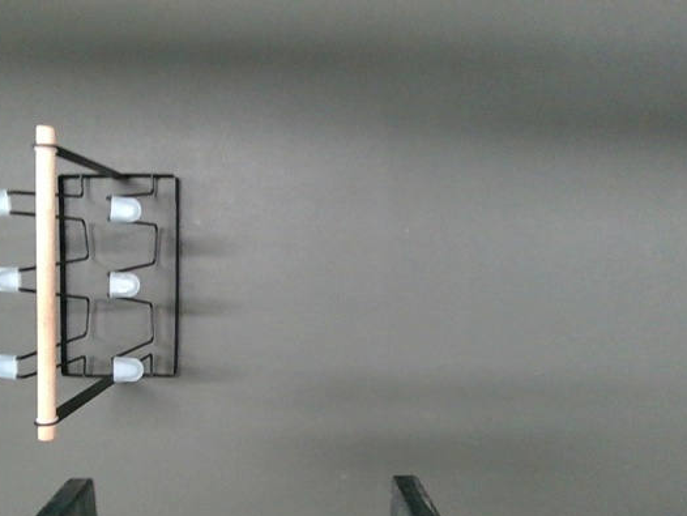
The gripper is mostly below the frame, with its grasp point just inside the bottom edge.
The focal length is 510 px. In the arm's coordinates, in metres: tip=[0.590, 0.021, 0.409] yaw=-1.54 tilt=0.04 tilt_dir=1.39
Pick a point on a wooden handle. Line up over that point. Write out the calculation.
Wooden handle: pixel (45, 133)
Where the gripper would land: (283, 345)
Gap right in the picture ≈ -0.172 m
Gap up in the picture ≈ 0.189 m
Picture right, in the arm's axes = (cos(yaw), sin(yaw)) = (cos(-1.54), sin(-1.54)) = (0.031, -1.000)
Picture up, in the arm's axes = (-sin(yaw), cos(yaw)) = (1.000, 0.031)
Move = gap right × picture right + gap up × picture up = -0.172 × (0.031, -1.000) + 0.189 × (1.000, 0.031) = (0.184, 0.178) m
New position = tip + move = (0.590, 0.021) + (0.184, 0.178) = (0.774, 0.199) m
Length of the move = √(0.184² + 0.178²) = 0.256 m
Already lined up (within 0.02 m)? 0.256 ≥ 0.02, so no
